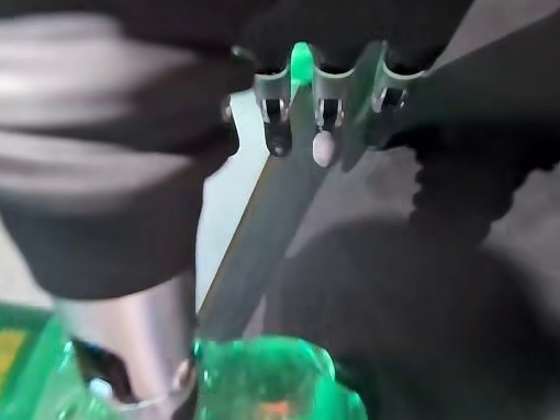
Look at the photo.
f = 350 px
Which has the lower depth value, the point at (75, 282) or the point at (502, 224)?
Answer: the point at (75, 282)
Which has the lower depth value, the point at (73, 377) or the point at (47, 158)?
Answer: the point at (47, 158)
Which has the lower depth value, the point at (197, 186) or the point at (388, 183)?
Answer: the point at (197, 186)
I want to know how far the point at (448, 418) is from the camera.
Answer: 4.6 inches
What is the Euclidean distance between the point at (388, 183) and the point at (448, 418)?
Answer: 4.3 inches
Give an estimate of the distance between the point at (75, 282) and the point at (502, 224).
Answer: 5.2 inches
